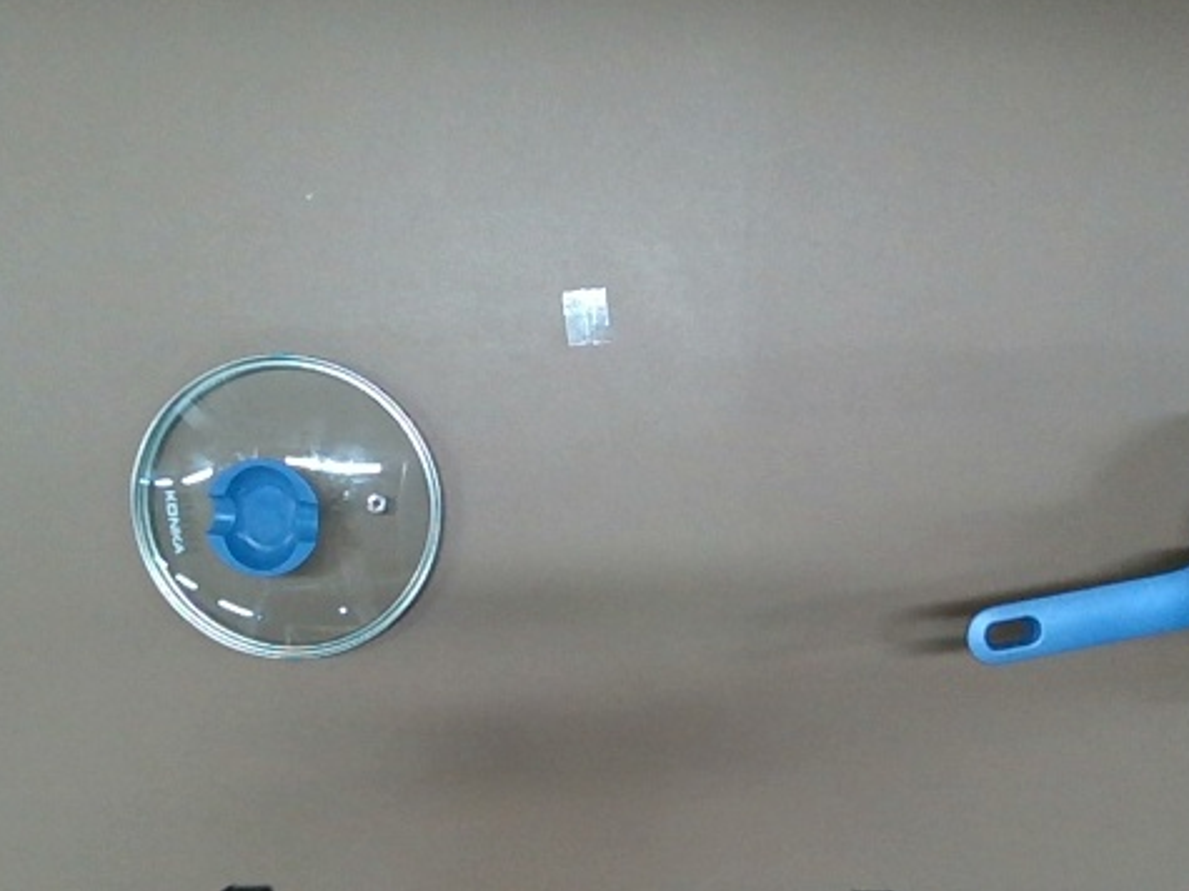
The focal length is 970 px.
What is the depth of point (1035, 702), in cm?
58.6
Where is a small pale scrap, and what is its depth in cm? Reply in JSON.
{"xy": [584, 304], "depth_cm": 54.5}
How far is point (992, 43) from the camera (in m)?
0.536
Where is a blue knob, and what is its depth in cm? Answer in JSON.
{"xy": [266, 506], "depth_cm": 50.4}
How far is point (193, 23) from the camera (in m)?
0.517
